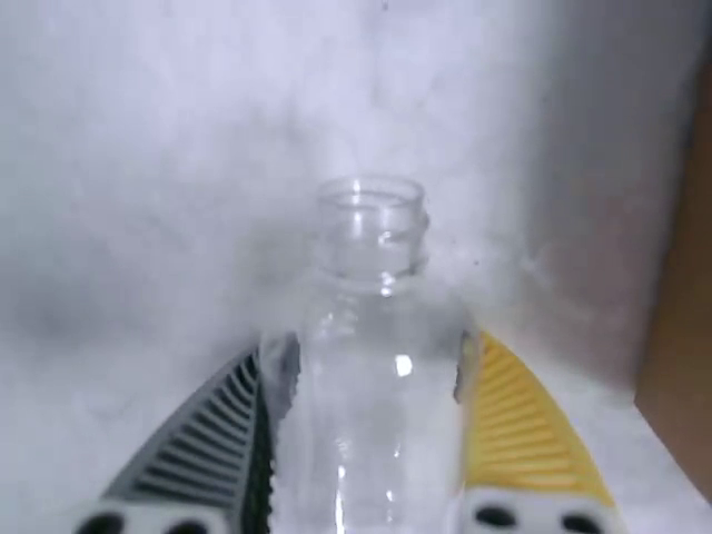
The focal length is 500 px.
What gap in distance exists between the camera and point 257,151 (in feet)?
0.372

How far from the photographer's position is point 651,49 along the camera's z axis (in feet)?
0.340

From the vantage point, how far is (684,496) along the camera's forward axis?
5.55 inches

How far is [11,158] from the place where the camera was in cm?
11.5

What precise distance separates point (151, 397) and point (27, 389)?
0.111ft

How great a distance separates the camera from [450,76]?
0.107 meters

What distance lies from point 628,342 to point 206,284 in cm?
10.5

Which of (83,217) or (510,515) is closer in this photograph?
(510,515)

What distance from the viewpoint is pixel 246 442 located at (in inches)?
4.44

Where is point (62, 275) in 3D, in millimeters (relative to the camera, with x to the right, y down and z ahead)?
(-74, 2, 125)

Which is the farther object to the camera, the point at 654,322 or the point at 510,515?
the point at 654,322

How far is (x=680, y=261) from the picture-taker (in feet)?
0.360

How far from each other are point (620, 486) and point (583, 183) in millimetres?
87

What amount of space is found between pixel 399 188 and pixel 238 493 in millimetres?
74

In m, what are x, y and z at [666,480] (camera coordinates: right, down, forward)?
(0.084, 0.059, 0.139)

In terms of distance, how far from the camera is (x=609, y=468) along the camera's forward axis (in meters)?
0.138

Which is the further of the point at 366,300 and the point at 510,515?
the point at 366,300

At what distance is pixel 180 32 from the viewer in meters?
0.106

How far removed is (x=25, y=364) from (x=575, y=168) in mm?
146

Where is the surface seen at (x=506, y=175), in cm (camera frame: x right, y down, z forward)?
(3.3, -2.0, 11.3)

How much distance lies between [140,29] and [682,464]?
146 mm
